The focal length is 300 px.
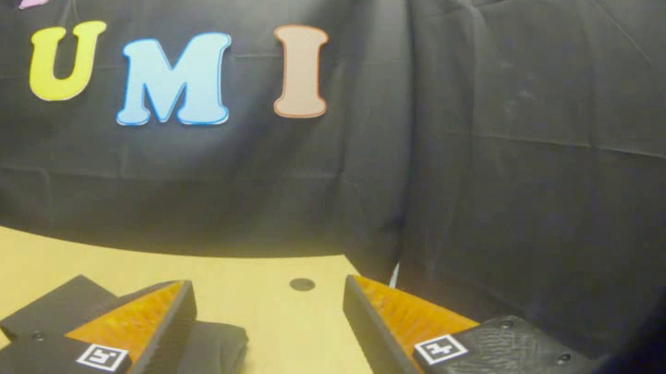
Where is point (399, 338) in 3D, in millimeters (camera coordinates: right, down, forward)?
(27, 62, 93)

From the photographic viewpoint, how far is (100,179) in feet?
2.069

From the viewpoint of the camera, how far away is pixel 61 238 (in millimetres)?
622

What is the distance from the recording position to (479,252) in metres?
0.586

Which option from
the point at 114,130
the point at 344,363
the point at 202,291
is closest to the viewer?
the point at 344,363

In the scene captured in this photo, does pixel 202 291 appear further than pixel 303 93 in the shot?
No

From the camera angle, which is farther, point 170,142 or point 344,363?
point 170,142

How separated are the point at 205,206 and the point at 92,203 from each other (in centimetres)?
34.6

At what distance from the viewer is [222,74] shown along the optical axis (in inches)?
25.99

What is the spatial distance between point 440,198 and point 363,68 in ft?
1.435

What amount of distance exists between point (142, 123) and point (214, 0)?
0.437 meters

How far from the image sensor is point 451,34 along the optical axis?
0.612 metres

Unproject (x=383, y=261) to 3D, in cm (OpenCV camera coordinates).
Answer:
(16.6, 26.3, 89.6)

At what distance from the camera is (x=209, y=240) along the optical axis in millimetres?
748

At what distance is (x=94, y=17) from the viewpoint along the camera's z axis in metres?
0.520

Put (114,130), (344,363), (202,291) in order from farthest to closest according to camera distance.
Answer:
1. (114,130)
2. (202,291)
3. (344,363)

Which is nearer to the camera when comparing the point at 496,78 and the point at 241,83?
the point at 496,78

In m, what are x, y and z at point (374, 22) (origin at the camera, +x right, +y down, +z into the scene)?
(0.144, -0.513, 0.717)

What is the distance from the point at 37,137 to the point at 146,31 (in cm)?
51.3

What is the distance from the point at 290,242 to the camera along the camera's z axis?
2.698 feet

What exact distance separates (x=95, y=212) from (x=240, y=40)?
68.7 cm

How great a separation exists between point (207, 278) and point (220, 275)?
0.098ft

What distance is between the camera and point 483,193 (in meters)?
0.593
